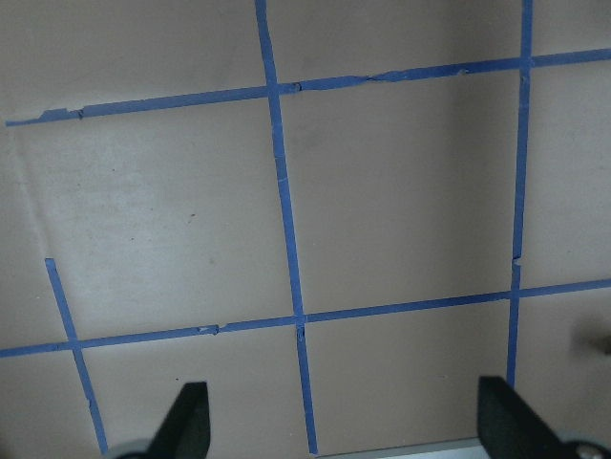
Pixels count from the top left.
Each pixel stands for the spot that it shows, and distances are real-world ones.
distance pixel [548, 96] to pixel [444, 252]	7 inches.
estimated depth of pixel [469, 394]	21 inches.
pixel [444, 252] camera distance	19 inches.
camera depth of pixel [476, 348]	20 inches.
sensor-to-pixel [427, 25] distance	16 inches.
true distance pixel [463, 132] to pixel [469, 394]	12 inches.
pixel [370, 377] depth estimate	20 inches.
